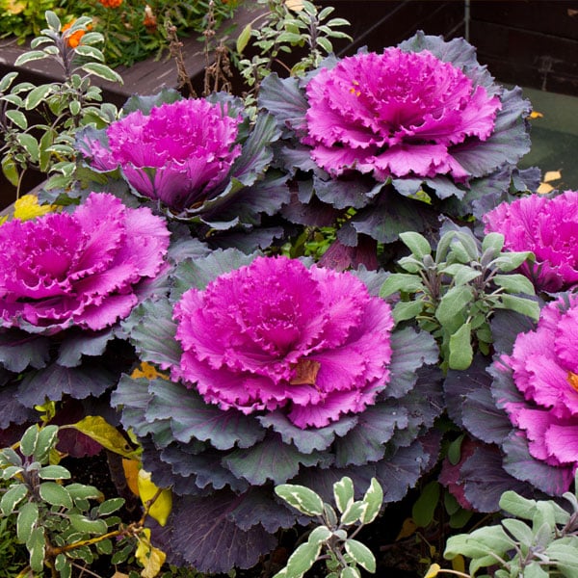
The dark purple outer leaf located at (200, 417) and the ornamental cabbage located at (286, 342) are 0.11 metres apart.
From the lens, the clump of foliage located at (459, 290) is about 1.27 metres away.
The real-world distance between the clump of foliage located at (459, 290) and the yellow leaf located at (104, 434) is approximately 0.43 metres.
